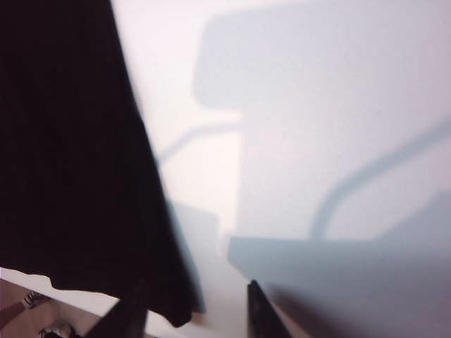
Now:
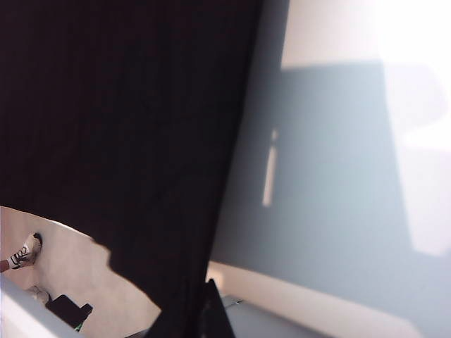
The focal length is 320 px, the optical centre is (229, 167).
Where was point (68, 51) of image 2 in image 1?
out of view
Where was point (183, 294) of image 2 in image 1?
on the gripper
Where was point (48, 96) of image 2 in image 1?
out of view
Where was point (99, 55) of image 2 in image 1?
out of view
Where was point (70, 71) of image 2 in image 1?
out of view
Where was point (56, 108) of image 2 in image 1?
out of view
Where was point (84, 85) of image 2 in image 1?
out of view
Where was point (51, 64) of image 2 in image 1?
out of view
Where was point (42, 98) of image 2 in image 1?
out of view
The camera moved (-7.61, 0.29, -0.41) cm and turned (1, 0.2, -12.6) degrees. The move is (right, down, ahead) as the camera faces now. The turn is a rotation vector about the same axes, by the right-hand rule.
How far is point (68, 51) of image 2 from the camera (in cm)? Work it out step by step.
In image 1: out of view, so can't triangulate
Depth ~ 27.7 cm
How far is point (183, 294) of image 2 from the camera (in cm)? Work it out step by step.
In image 1: it moves with the camera, so can't triangulate
Depth ~ 8.7 cm
